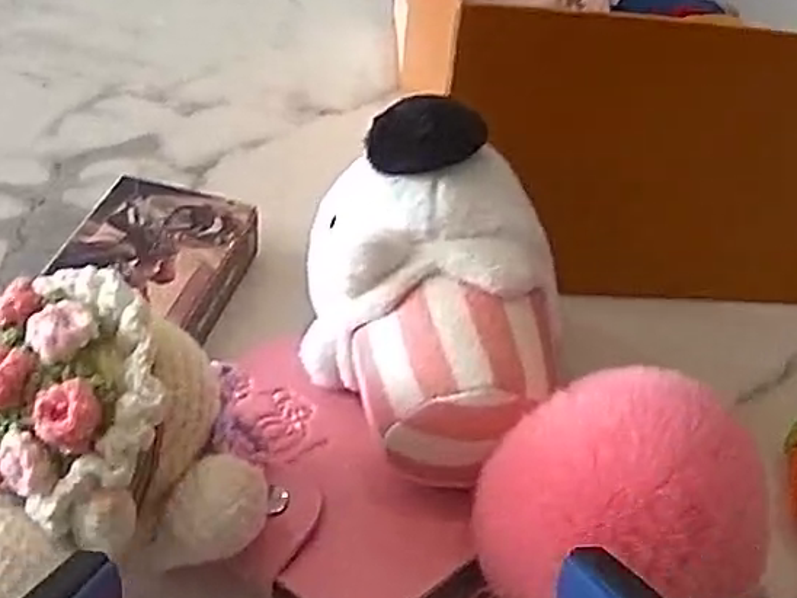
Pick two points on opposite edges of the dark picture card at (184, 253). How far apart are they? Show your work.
Physical size ≈ 6.1 cm
Edge pixels: (95, 209), (241, 282)
Apparent size = sqrt((241 - 95)^2 + (282 - 209)^2) = 163 px
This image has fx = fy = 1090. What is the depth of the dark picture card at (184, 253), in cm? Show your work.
Depth = focal length * physical size / apparent size = 1090 * 6.1 / 163 = 40.8 cm
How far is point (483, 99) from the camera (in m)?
0.350
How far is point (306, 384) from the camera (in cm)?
33.7
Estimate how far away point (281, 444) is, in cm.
31.8
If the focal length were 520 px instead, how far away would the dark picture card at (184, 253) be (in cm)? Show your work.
Depth = focal length * physical size / apparent size = 520 * 6.1 / 163 = 19.5 cm
